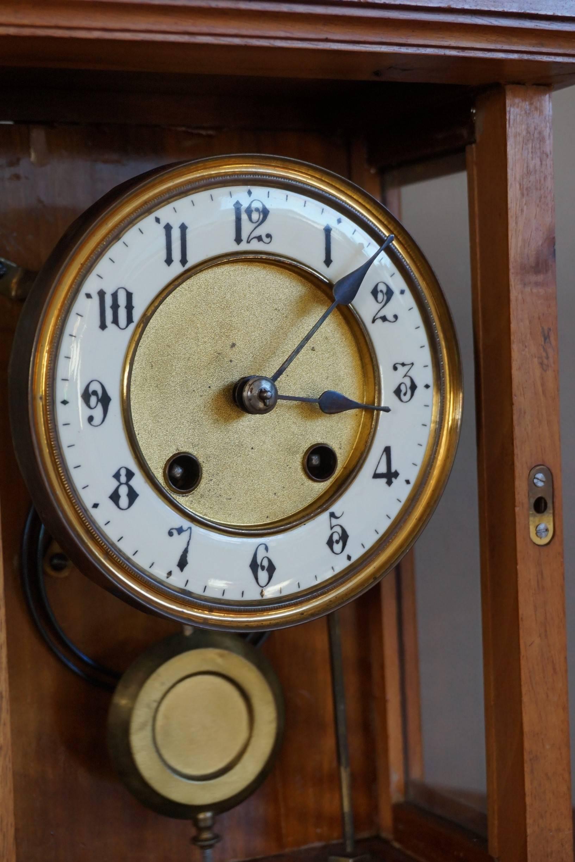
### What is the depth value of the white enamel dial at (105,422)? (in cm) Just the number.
58

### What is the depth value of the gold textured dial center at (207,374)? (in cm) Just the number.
60

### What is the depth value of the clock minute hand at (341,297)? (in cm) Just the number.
62

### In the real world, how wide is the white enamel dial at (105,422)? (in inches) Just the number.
6

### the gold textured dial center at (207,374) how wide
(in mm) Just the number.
107

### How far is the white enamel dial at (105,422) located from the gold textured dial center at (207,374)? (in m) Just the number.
0.05

